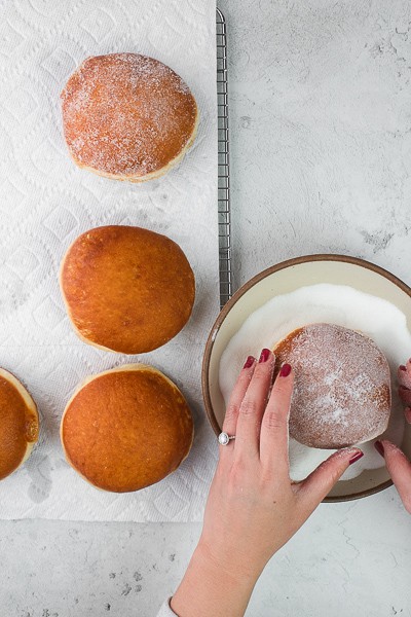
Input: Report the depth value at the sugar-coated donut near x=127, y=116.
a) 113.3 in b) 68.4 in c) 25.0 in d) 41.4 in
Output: c)
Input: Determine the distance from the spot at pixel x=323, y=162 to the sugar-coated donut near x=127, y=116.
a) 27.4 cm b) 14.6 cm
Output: b)
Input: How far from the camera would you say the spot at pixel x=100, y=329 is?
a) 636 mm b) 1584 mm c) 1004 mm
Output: a)
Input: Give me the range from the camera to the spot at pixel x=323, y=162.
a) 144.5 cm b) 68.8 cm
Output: b)
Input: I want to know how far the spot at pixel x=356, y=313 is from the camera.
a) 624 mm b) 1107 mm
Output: a)
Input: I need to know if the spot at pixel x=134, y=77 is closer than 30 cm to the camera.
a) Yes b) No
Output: b)
